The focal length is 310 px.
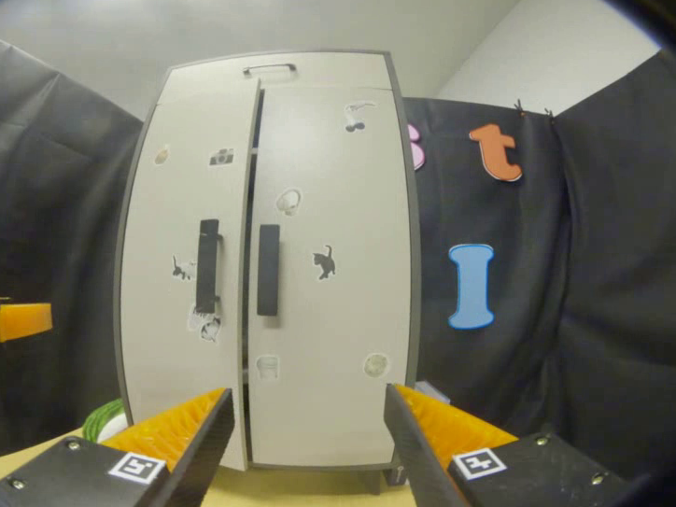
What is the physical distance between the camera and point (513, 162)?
967mm

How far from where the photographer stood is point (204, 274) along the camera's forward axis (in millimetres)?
423

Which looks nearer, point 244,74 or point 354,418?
point 354,418

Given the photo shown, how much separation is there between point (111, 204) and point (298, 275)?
3.166 ft

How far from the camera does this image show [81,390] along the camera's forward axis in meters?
0.779

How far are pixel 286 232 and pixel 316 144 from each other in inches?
7.51

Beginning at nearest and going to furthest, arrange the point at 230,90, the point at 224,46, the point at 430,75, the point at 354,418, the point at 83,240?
the point at 354,418, the point at 230,90, the point at 83,240, the point at 224,46, the point at 430,75

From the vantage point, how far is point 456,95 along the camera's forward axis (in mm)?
1860

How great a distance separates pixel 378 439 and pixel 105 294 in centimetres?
109.2

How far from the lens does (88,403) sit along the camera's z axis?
784 mm

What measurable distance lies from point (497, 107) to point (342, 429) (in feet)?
4.527

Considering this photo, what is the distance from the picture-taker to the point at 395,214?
48.0 cm

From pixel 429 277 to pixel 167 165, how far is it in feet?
2.771

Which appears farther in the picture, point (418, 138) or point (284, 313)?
point (418, 138)

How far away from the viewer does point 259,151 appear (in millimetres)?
498

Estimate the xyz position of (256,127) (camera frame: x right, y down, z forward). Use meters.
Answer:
(-0.148, -0.274, 0.507)

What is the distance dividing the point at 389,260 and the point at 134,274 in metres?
0.441

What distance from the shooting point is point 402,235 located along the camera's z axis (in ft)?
1.560

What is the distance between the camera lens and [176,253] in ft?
1.459

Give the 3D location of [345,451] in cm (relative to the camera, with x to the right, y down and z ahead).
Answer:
(2.2, 38.4, 41.1)

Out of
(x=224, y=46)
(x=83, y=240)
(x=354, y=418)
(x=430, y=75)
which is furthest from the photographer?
(x=430, y=75)

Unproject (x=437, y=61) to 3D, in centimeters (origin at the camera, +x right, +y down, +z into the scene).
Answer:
(80.8, -167.4, 176.6)

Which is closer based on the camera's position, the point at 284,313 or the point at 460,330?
the point at 284,313
